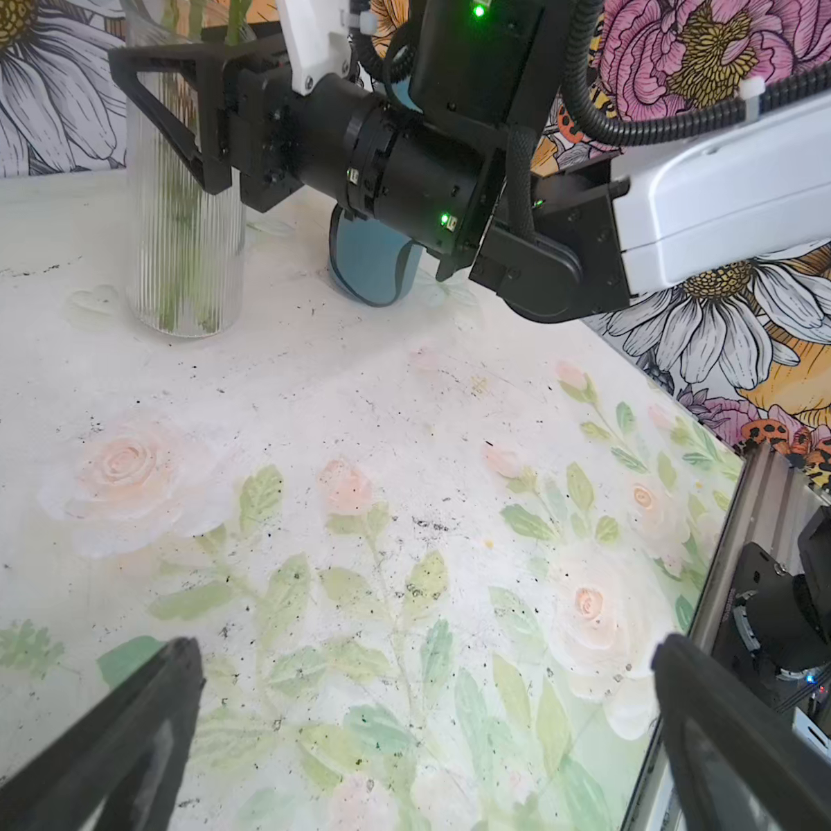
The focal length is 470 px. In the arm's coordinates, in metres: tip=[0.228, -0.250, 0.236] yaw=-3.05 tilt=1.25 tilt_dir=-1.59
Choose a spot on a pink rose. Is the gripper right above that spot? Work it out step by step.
Pink rose: at (347, 486)
Where the gripper would land: (281, 802)
Offset right in the image ~ 0.012 m
Offset up in the image ~ 0.186 m
Image right, in the arm's axes = (cos(yaw), sin(yaw)) = (cos(-3.05), sin(-3.05)) = (-0.996, -0.091)
Image up, in the arm's axes = (-sin(yaw), cos(yaw)) = (0.091, -0.996)
Move = offset right * image right + offset up * image up = 0.012 * (-0.996, -0.091) + 0.186 * (0.091, -0.996) = (0.005, -0.186) m
New position = tip + move = (0.228, -0.250) + (0.005, -0.186) = (0.233, -0.436) m
Distance to move = sqrt(0.005**2 + (-0.186)**2) = 0.186 m
Lined up (within 0.02 m)? 0.186 >= 0.02, so no
